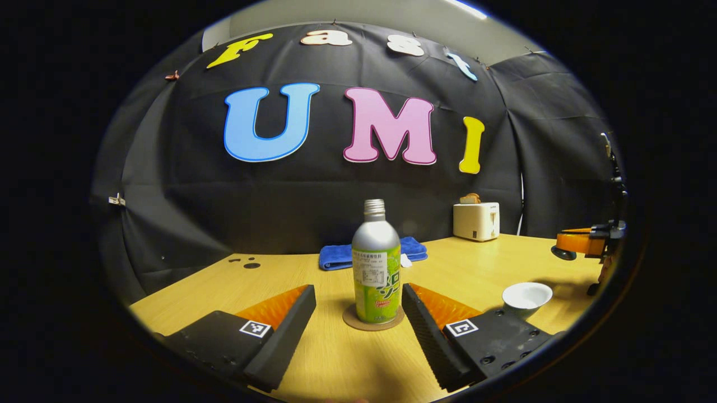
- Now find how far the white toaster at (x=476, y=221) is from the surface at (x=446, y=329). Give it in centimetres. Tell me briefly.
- Straight line: 63.3cm.
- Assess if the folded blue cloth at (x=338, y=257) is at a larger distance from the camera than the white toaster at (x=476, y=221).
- No
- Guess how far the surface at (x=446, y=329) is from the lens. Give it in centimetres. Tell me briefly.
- The camera is 6.2cm from the surface at (x=446, y=329).
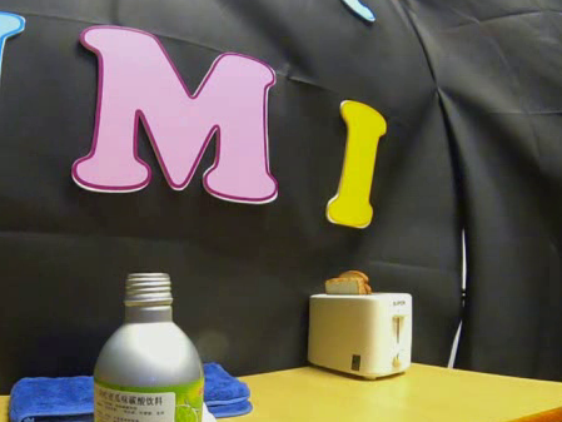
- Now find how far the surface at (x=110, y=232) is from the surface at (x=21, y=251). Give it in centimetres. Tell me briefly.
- Straight line: 12.2cm.
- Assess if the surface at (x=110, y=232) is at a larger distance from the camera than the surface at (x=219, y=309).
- No
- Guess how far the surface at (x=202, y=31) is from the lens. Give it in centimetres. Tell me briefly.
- The camera is 60.7cm from the surface at (x=202, y=31).
